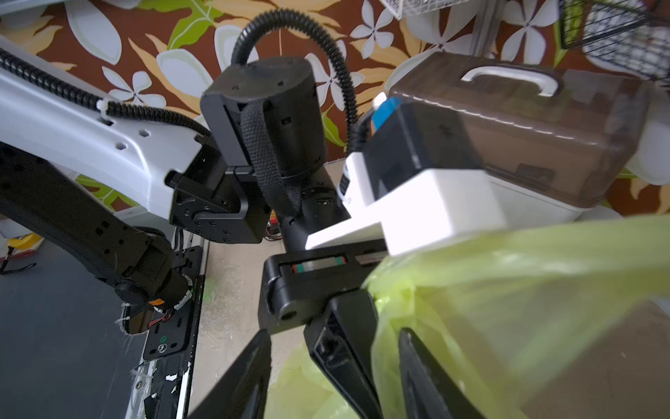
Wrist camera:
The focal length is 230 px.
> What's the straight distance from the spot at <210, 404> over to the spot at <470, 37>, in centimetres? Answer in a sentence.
The spot at <470, 37> lies at a distance from the spot at <210, 404> of about 75.2 cm.
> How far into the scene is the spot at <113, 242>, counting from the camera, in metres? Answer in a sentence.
The spot at <113, 242> has a depth from the camera of 0.311 m.
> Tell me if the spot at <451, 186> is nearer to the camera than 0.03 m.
no
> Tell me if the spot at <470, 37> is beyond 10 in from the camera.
yes
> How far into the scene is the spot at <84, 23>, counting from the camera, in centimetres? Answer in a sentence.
The spot at <84, 23> appears at a camera distance of 38.7 cm.
